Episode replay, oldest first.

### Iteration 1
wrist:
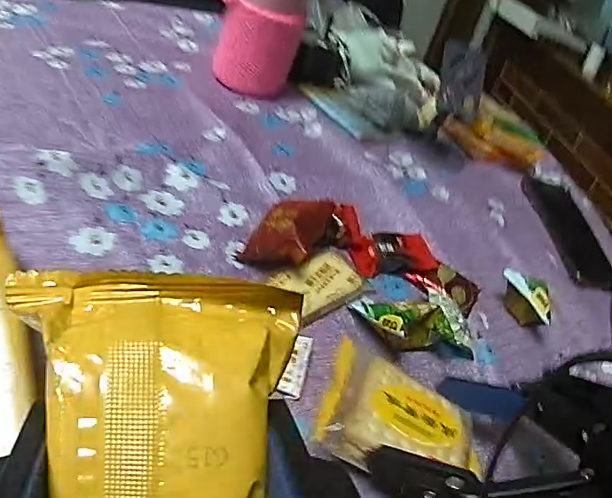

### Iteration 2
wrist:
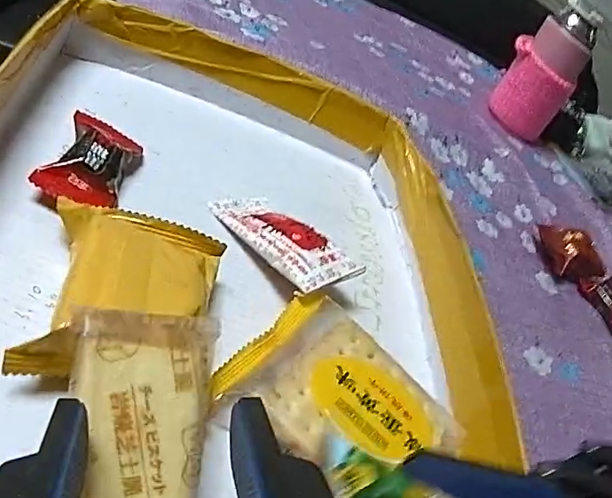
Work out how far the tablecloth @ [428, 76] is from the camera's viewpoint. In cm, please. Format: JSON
{"value_cm": 60.4}

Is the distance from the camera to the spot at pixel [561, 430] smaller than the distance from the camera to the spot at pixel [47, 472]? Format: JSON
{"value": false}

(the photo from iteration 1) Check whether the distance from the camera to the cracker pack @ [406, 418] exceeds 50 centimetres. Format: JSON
{"value": false}

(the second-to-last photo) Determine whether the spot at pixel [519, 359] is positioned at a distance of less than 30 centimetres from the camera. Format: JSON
{"value": false}

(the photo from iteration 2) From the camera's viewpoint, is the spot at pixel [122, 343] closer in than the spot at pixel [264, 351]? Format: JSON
{"value": true}

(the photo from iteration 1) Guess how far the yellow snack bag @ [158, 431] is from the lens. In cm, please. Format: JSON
{"value_cm": 8.9}

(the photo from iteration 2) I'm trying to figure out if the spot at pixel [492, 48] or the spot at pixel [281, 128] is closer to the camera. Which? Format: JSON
{"value": "spot at pixel [281, 128]"}

